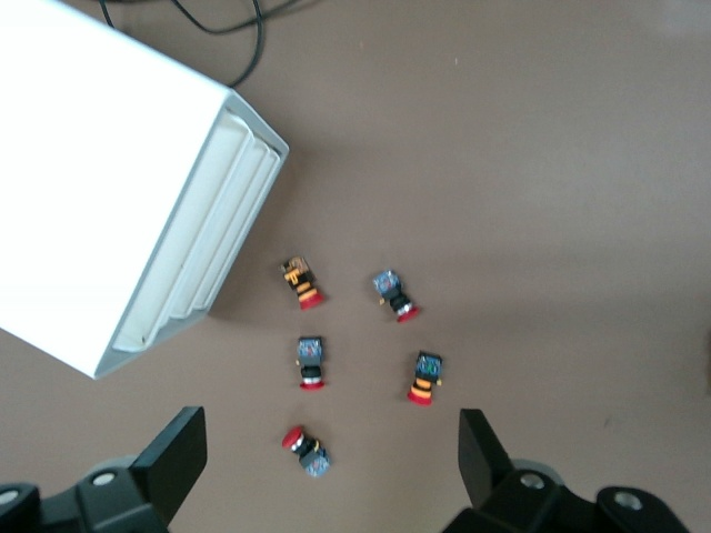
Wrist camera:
Does the spot at pixel x=191, y=208 fall at a range of less than 60 cm from the camera?
Yes.
Is the spot at pixel x=458, y=484 further away from the camera than the spot at pixel x=188, y=205?
Yes.
What's the z-distance of the spot at pixel x=46, y=76 from the camera? (in centimetres) Round it. Answer in a sentence.
In camera coordinates, the spot at pixel x=46, y=76 has a depth of 34 cm.
Is the spot at pixel x=514, y=493 nearer to the camera than the spot at pixel x=149, y=227, or the other way round? Answer in a sentence.
Checking the spot at pixel x=149, y=227 against the spot at pixel x=514, y=493, the one with less depth is the spot at pixel x=514, y=493.
What's the z-distance of the spot at pixel x=283, y=280 from the camera? (in centimetres) Round it. Answer in a sentence.
From the viewpoint of this photo, the spot at pixel x=283, y=280 is 66 cm away.
what's the real distance the spot at pixel x=188, y=205 to the spot at pixel x=283, y=280
(in centimetres) Round it. Answer in a sentence.
As the crow flies, the spot at pixel x=188, y=205 to the spot at pixel x=283, y=280 is 28 cm.
Please give distance of the spot at pixel x=149, y=227 from the spot at pixel x=191, y=208. (in centimetres) Round it. Answer in a sentence.
The distance separating the spot at pixel x=149, y=227 and the spot at pixel x=191, y=208 is roughly 5 cm.
